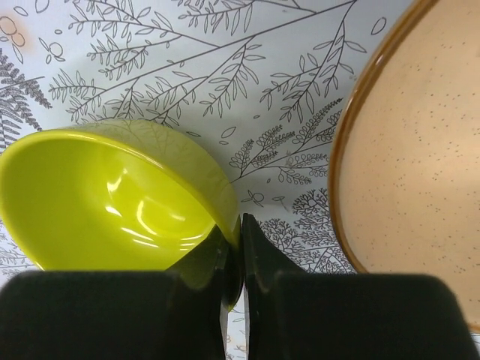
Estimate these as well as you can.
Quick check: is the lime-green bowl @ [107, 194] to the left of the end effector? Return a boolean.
true
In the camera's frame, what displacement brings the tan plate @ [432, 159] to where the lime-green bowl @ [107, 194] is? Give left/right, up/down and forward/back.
left 15.2 cm, then down 1.6 cm, then forward 4.7 cm
